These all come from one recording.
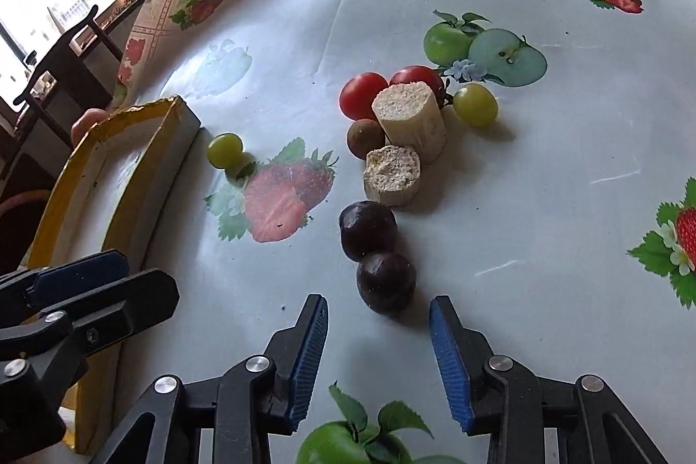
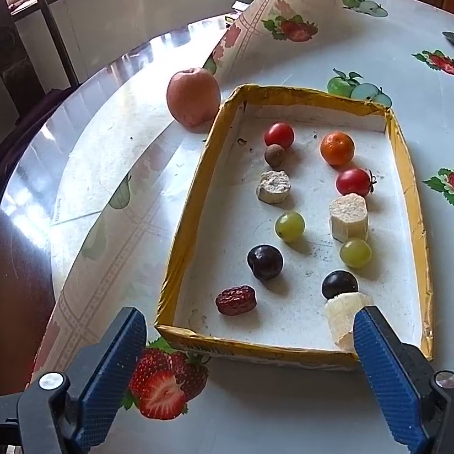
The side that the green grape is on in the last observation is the right.
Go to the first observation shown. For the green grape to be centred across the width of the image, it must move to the left.
